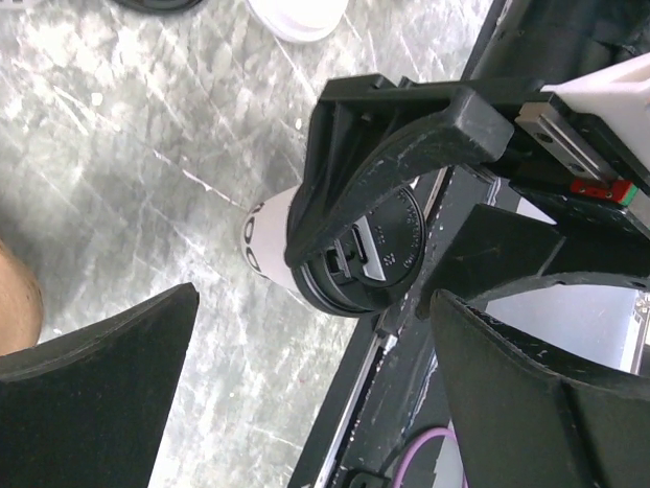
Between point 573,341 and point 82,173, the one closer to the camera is point 82,173.
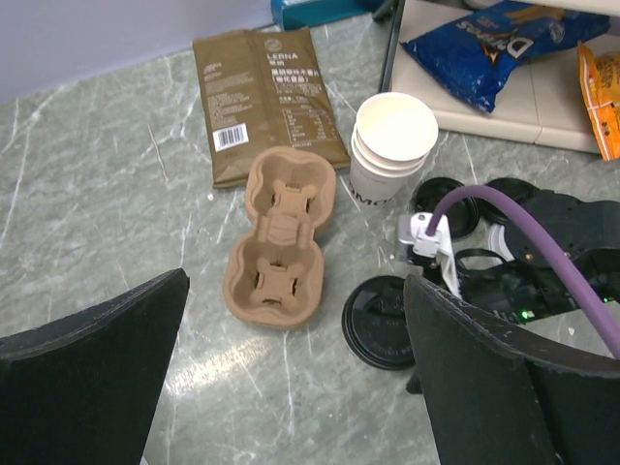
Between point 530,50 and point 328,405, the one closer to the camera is point 328,405.
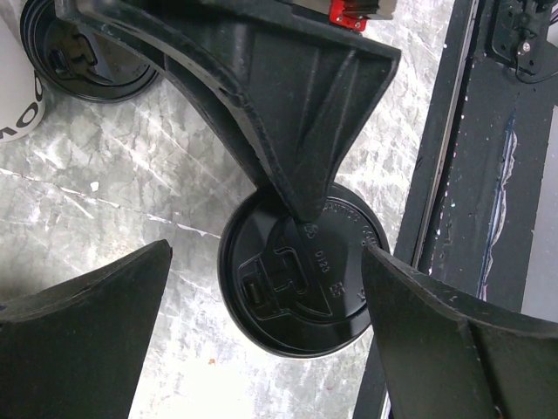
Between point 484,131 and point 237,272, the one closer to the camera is point 237,272.
